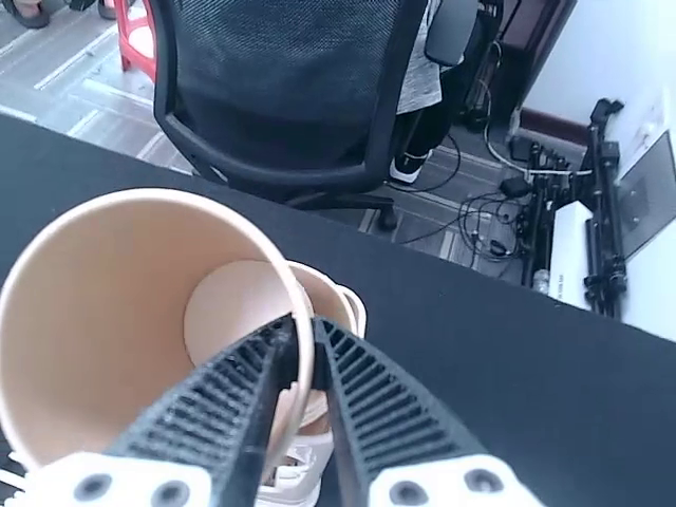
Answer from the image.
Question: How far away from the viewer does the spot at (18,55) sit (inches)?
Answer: 66.5 inches

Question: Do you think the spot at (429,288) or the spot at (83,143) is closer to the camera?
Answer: the spot at (429,288)

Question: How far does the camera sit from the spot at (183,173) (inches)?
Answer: 18.5 inches

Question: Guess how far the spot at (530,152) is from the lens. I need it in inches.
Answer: 62.7 inches

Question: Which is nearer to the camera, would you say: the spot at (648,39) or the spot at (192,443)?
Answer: the spot at (192,443)

